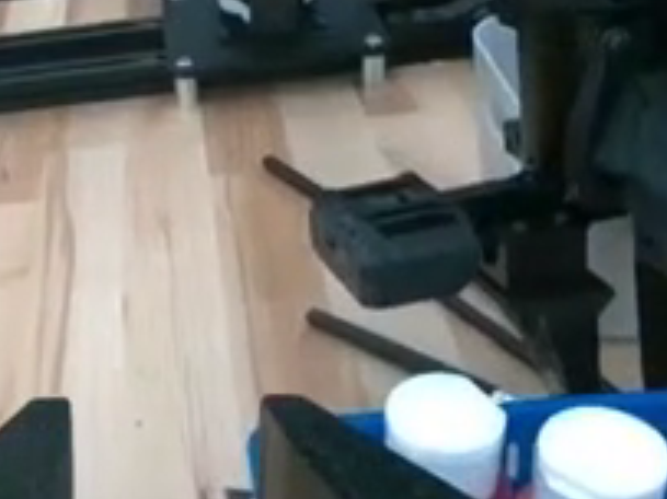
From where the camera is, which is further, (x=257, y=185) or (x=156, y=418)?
(x=257, y=185)

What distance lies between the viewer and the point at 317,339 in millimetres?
443

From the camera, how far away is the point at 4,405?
0.407m

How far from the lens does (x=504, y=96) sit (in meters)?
0.459

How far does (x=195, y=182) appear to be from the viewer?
1.794 feet

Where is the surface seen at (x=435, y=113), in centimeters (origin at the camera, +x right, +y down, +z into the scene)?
(5.1, -7.3, 59.7)

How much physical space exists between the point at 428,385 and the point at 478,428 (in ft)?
0.056

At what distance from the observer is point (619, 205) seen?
1.034ft

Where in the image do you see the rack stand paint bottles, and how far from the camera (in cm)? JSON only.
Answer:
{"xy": [602, 490], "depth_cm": 24.5}

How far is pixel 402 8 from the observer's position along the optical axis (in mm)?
661

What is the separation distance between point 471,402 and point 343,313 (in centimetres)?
19.5

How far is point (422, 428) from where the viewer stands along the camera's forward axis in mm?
256

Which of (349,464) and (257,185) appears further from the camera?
(257,185)

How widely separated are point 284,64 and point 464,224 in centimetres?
32.6

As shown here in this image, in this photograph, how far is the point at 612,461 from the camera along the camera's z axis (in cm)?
24.7

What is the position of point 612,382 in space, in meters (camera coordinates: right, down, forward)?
(0.097, 0.048, 0.417)

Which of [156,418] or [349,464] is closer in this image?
[349,464]

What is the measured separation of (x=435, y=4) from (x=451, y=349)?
294 millimetres
